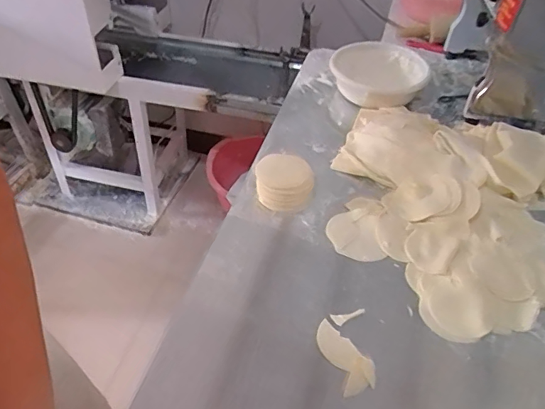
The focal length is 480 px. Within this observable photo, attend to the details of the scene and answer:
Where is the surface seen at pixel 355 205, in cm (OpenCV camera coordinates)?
(12.9, 0.3, 75.4)

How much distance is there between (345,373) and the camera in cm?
55.3

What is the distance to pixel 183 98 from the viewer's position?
146.0cm

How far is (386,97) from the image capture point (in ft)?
3.083

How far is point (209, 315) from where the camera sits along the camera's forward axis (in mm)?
601

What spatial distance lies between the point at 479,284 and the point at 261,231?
0.304m

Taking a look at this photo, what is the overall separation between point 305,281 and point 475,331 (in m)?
0.218

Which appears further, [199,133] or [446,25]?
[199,133]

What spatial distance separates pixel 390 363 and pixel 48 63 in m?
1.315

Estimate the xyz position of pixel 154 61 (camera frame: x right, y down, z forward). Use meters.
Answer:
(-0.418, -0.504, 1.680)

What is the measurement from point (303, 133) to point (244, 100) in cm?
54.1

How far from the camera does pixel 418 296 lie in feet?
2.085

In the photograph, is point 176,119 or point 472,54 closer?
point 472,54

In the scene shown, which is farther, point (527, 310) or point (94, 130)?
point (94, 130)

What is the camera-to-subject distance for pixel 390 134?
81.3 cm

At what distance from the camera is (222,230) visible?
27.53 inches

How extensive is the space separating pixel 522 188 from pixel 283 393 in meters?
0.513

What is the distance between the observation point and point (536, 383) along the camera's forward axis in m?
0.559

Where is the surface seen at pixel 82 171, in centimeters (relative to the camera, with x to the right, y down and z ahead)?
(-74.6, -12.8, 183.7)

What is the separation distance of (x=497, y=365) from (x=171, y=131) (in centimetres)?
169.3

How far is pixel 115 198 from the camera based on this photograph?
6.214 ft

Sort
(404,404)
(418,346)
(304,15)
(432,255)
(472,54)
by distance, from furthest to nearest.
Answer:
(304,15) > (472,54) > (432,255) > (418,346) > (404,404)

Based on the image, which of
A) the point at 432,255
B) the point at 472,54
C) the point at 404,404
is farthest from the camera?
the point at 472,54
